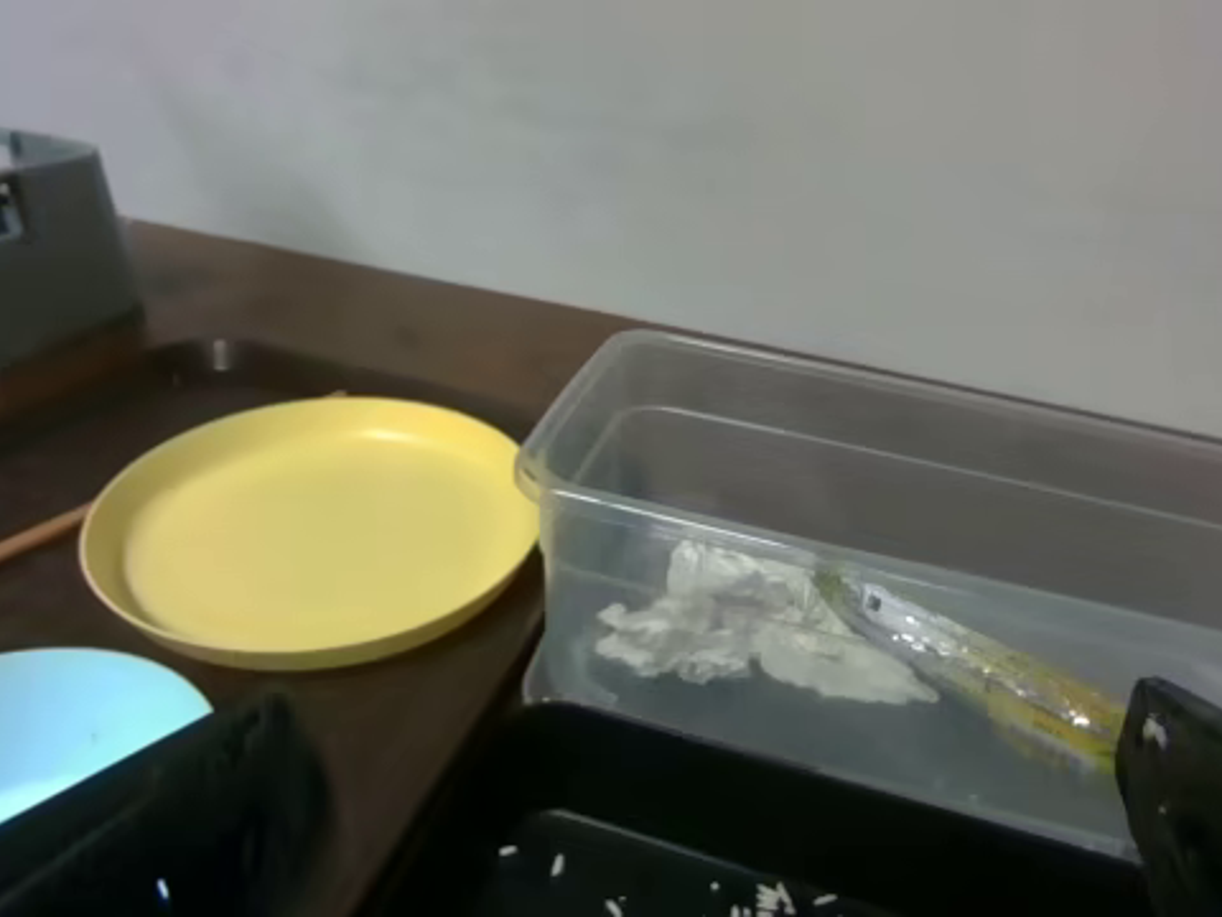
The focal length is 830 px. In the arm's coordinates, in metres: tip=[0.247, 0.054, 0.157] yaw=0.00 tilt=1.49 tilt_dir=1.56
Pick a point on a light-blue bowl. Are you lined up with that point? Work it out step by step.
Light-blue bowl: pixel (16, 722)
Spot straight below the gripper: below the picture
Error right in the picture ≈ -0.185 m
Error up in the picture ≈ 0.101 m
Picture right, in the arm's axes = (cos(yaw), sin(yaw)) = (cos(0.00), sin(0.00)) = (1.000, 0.000)
Picture up, in the arm's axes = (-sin(yaw), cos(yaw)) = (0.000, 1.000)
Move = error right · picture right + error up · picture up = -0.185 · (1.000, 0.000) + 0.101 · (0.000, 1.000) = (-0.185, 0.101) m
New position = tip + move = (0.247, 0.054) + (-0.185, 0.101) = (0.062, 0.155) m
Distance to move = √((-0.185)² + 0.101²) = 0.211 m
Lined up (within 0.02 m)? 0.211 ≥ 0.02, so no
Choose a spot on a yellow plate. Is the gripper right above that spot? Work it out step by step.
Yellow plate: pixel (304, 538)
Spot straight below the gripper: below the picture
Error right in the picture ≈ -0.160 m
Error up in the picture ≈ 0.231 m
Picture right, in the arm's axes = (cos(yaw), sin(yaw)) = (cos(0.00), sin(0.00)) = (1.000, 0.000)
Picture up, in the arm's axes = (-sin(yaw), cos(yaw)) = (0.000, 1.000)
Move = error right · picture right + error up · picture up = -0.160 · (1.000, 0.000) + 0.231 · (0.000, 1.000) = (-0.160, 0.231) m
New position = tip + move = (0.247, 0.054) + (-0.160, 0.231) = (0.087, 0.285) m
Distance to move = √((-0.160)² + 0.231²) = 0.281 m
Lined up (within 0.02 m)? 0.281 ≥ 0.02, so no
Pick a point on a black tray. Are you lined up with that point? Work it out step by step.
Black tray: pixel (670, 816)
Spot straight below the gripper: below the picture
Error right in the picture ≈ 0.006 m
Error up in the picture ≈ 0.104 m
Picture right, in the arm's axes = (cos(yaw), sin(yaw)) = (cos(0.00), sin(0.00)) = (1.000, 0.000)
Picture up, in the arm's axes = (-sin(yaw), cos(yaw)) = (0.000, 1.000)
Move = error right · picture right + error up · picture up = 0.006 · (1.000, 0.000) + 0.104 · (0.000, 1.000) = (0.006, 0.104) m
New position = tip + move = (0.247, 0.054) + (0.006, 0.104) = (0.253, 0.158) m
Distance to move = √(0.006² + 0.104²) = 0.104 m
Lined up (within 0.02 m)? 0.104 ≥ 0.02, so no
